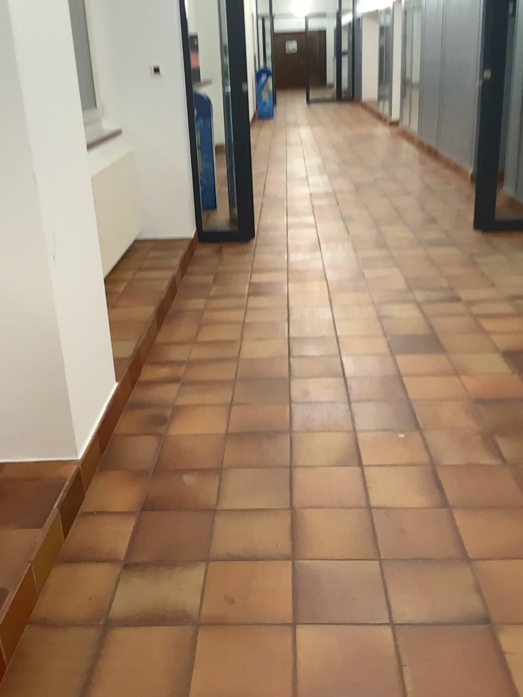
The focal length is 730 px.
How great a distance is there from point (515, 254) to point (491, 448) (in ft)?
8.47

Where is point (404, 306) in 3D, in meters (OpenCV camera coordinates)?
(0.78, -0.23, 4.00)

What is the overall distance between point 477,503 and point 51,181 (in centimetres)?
165

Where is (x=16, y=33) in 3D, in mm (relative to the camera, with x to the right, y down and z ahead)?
(-707, -912, 2071)

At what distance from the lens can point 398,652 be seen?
178 cm

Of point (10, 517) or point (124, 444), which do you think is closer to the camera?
point (10, 517)

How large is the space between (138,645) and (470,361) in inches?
80.0

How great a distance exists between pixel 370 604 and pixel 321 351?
170 centimetres

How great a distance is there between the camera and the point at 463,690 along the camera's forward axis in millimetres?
1677

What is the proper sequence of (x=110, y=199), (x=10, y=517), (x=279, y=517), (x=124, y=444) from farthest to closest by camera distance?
(x=110, y=199) → (x=124, y=444) → (x=279, y=517) → (x=10, y=517)

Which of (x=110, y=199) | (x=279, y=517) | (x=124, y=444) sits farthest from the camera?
(x=110, y=199)

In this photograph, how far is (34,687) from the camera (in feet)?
5.66

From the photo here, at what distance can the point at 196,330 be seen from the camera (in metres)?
3.81

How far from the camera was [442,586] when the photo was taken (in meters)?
1.98

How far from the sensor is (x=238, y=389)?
3.17 m

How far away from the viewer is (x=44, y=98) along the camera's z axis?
7.19 ft

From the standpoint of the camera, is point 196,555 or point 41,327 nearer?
point 196,555

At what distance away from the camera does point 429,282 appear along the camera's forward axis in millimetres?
4364

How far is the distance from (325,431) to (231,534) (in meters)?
0.69

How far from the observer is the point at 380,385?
3115 millimetres

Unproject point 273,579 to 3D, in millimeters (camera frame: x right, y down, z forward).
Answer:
(32, 634, 2032)

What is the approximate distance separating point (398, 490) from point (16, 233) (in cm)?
145

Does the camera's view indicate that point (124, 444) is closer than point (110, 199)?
Yes
